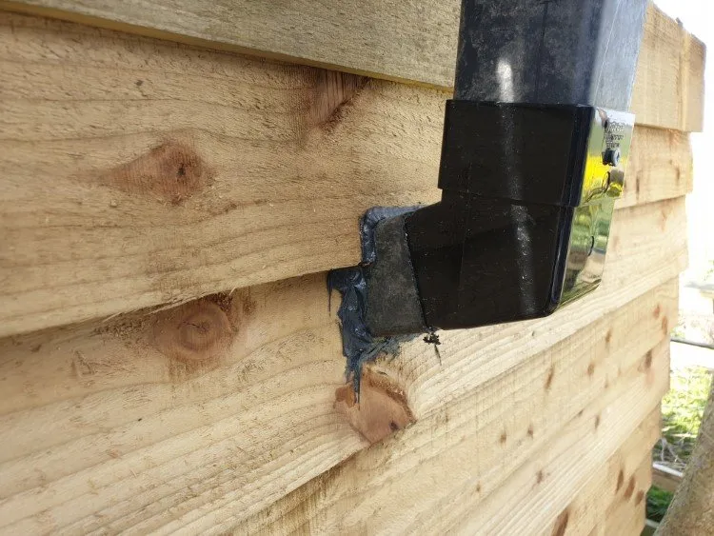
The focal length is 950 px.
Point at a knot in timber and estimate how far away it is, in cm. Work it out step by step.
Location: (163, 173)
Edge pixels: (100, 179), (210, 168)
Apparent size = √((210 − 100)² + (179 − 168)²) = 111 px
Physical size ≈ 5.0 cm
Depth = focal length × physical size / apparent size = 950 × 5.0 / 111 = 42.8 cm
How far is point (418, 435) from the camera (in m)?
0.589
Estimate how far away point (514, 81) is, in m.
0.457
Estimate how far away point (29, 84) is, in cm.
39.3
